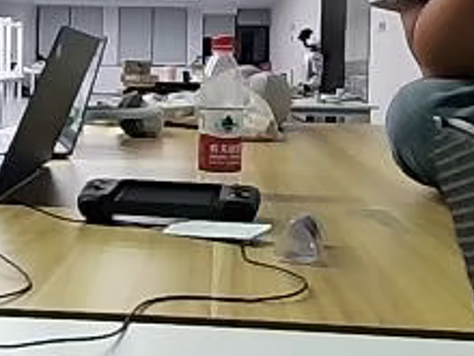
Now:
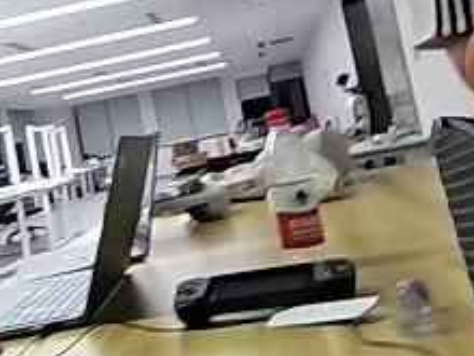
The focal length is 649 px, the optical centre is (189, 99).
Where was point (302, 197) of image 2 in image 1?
[229, 124]
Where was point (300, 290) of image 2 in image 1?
[202, 206]
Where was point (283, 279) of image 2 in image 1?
[189, 194]
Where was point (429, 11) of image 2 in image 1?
out of view
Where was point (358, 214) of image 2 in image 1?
[282, 157]
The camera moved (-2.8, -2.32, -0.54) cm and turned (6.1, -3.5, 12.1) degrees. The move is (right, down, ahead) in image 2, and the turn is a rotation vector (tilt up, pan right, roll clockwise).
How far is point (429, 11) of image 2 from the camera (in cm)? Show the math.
Same point in image 1: out of view, so can't triangulate
Depth ~ 94.4 cm
